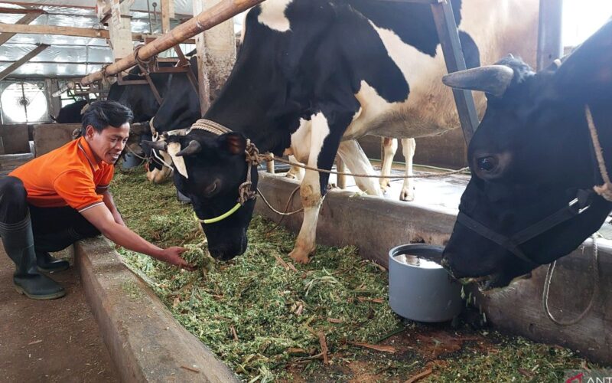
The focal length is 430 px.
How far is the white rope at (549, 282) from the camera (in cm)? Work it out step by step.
Opposite edges: (597, 234), (556, 325)
Physical span ≈ 42.2 cm
Span in pixels = √((597 - 556)² + (325 - 234)²) = 100 px
Distance from the camera = focal length × physical span / span in pixels = 430 × 42.2 / 100 = 181.5 cm
